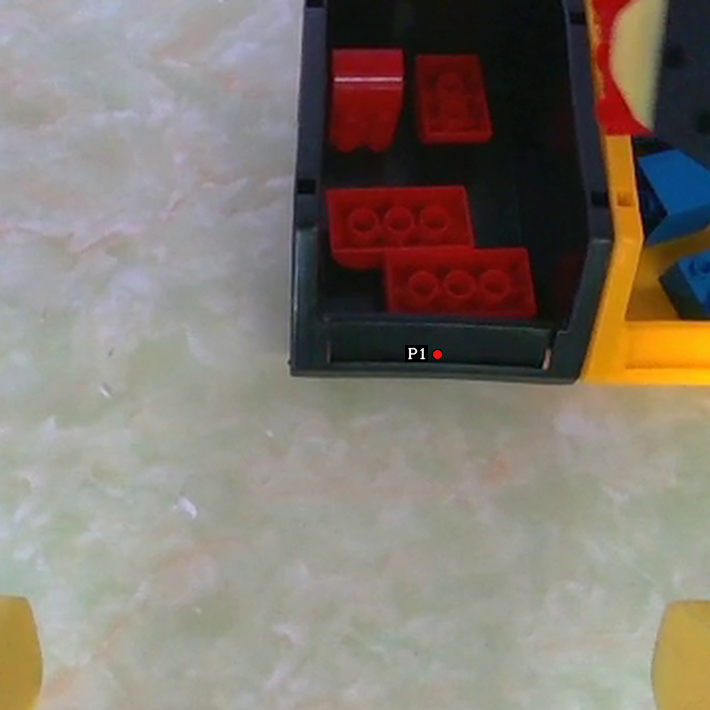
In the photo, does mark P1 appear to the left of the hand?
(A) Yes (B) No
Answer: (B) No
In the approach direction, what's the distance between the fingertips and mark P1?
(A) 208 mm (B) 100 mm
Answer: (A) 208 mm
